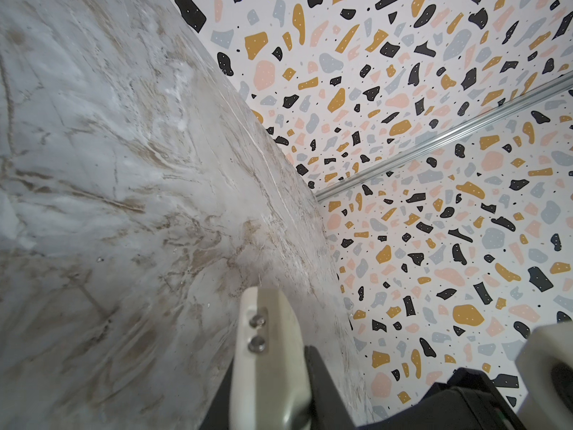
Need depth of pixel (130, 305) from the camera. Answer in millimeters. 160
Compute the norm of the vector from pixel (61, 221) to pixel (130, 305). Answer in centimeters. 6.5
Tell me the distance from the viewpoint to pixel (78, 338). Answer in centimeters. 12.7
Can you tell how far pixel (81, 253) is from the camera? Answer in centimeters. 14.4
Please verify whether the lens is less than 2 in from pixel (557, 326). No.
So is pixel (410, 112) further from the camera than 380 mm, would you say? Yes.
